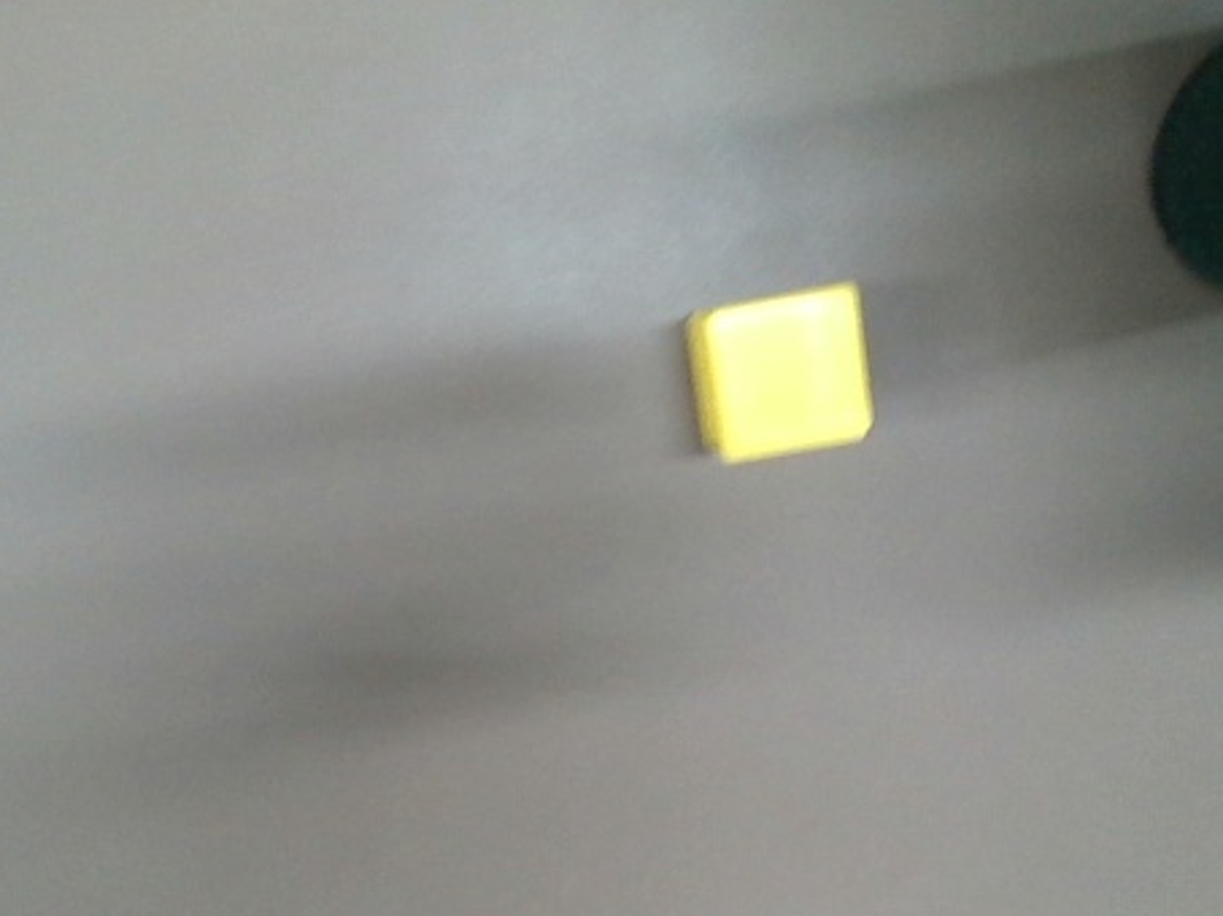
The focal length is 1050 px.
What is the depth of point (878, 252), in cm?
38.3
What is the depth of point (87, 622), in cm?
42.7
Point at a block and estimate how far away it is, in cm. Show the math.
Location: (778, 366)
Endpoints: (769, 299), (795, 453)
Span in the image = sqrt((795 - 769)^2 + (453 - 299)^2) = 156 px
Physical span ≈ 5.2 cm
Distance from the camera = focal length * physical span / span in the image = 1050 * 5.2 / 156 = 35.0 cm
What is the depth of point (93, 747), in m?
0.44
